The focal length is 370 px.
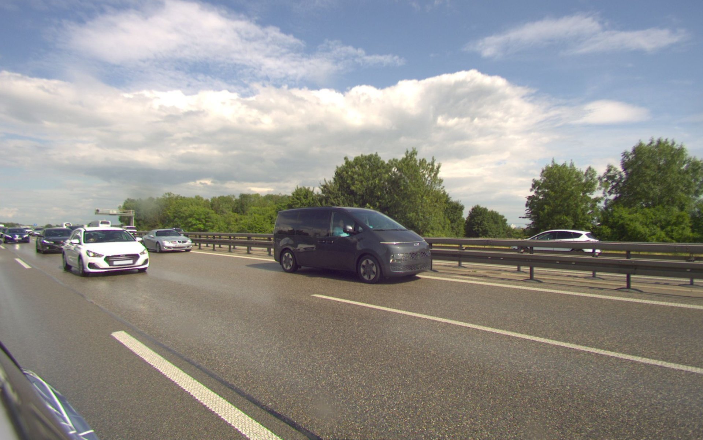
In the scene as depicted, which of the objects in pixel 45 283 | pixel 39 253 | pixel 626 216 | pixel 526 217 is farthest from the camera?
pixel 526 217

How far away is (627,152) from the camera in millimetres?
31106

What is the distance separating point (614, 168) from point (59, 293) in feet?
131

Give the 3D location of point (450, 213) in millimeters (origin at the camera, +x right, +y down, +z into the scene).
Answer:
(22639, -998, 79175)

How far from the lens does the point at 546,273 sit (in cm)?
1128

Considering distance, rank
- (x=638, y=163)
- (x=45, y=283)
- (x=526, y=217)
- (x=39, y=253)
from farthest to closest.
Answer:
(x=526, y=217) > (x=638, y=163) > (x=39, y=253) > (x=45, y=283)

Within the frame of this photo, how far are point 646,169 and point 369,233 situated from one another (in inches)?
1262

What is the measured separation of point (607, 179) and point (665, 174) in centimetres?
429

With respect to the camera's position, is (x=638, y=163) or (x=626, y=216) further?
(x=638, y=163)

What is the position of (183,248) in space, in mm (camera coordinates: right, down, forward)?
(-9274, 1635, 20888)

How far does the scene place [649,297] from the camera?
22.8ft

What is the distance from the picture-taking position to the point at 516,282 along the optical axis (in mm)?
8711

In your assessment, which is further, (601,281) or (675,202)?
(675,202)

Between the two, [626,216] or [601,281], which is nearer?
[601,281]

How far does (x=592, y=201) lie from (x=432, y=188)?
17.9 meters

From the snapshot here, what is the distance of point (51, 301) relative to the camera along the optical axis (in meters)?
7.17

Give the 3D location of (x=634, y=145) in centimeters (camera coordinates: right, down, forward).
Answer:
(2432, -596, 3080)

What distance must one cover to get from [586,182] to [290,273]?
2982 centimetres

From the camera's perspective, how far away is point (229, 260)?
1549 centimetres

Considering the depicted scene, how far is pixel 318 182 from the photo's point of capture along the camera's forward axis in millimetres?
54066

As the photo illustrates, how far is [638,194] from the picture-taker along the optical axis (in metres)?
30.6

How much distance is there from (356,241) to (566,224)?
1106 inches

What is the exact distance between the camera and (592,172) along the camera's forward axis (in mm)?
30748
